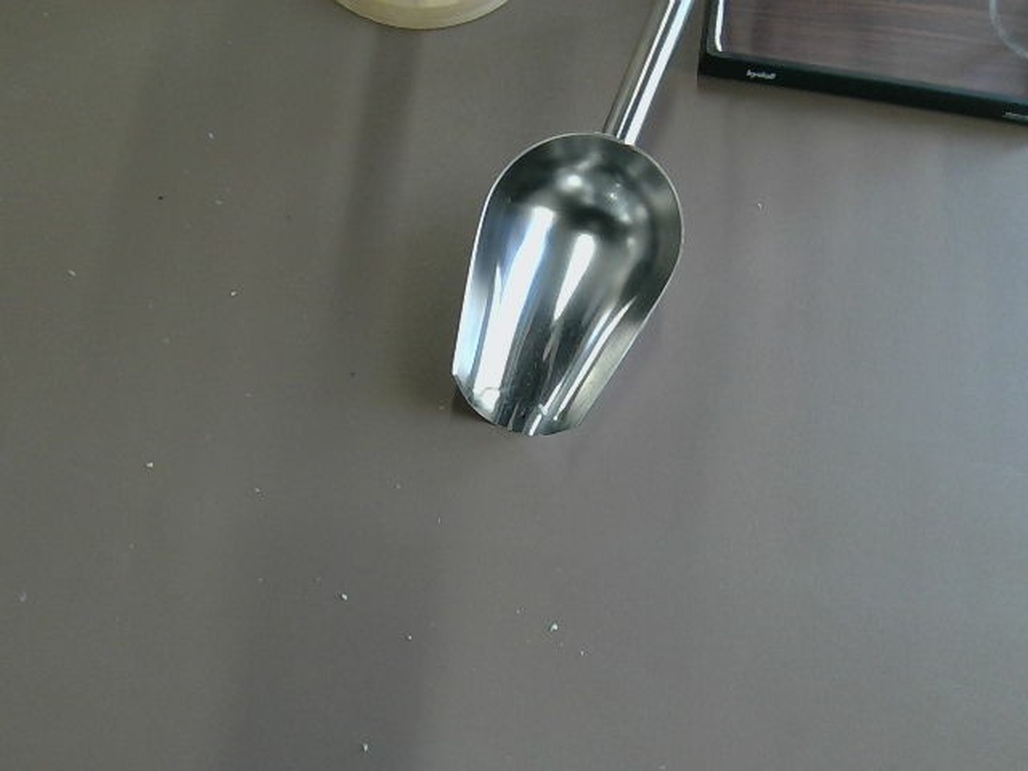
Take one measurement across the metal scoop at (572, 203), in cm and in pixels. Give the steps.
Real span ≈ 9.1 cm
Edges: (504, 172), (678, 251)
Apparent span = √((678 - 504)² + (251 - 172)²) = 191 px
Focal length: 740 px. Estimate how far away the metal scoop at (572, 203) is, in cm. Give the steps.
Depth = focal length × real span / apparent span = 740 × 9.1 / 191 = 35.3 cm
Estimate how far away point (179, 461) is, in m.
0.37
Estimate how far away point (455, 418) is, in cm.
37.5
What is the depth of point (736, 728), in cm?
34.9
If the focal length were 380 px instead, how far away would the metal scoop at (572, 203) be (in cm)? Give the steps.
Depth = focal length × real span / apparent span = 380 × 9.1 / 191 = 18.1 cm
